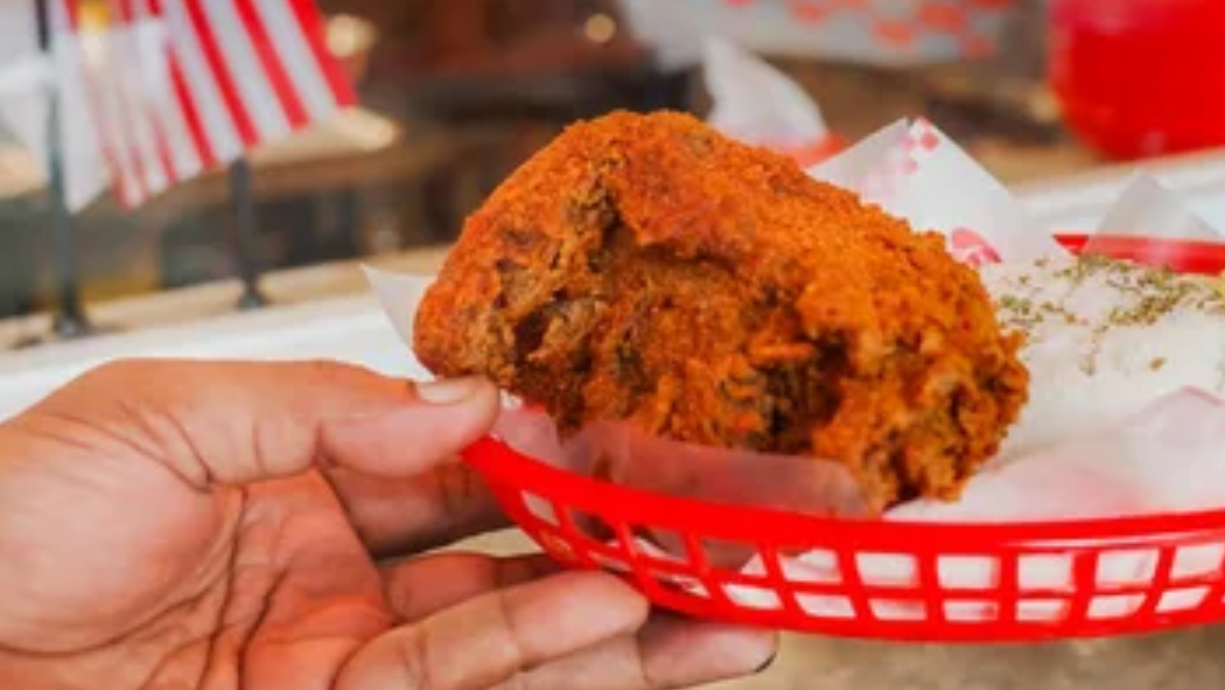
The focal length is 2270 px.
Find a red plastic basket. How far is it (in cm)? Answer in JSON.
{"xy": [1013, 555], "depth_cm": 41.5}
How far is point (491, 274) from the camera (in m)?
0.472
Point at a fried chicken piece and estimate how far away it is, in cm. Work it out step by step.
Location: (729, 309)
Endpoints: (463, 239), (1023, 394)
Size in pixels = √((1023 − 463)² + (394 − 239)²) = 581 px
True size ≈ 11.8 cm
Distance = focal length × true size ÷ size in pixels = 2270 × 11.8 ÷ 581 = 46.1 cm
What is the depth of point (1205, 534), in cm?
41.6
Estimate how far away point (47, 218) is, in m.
0.834
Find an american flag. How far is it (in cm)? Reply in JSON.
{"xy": [204, 1], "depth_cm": 84.9}
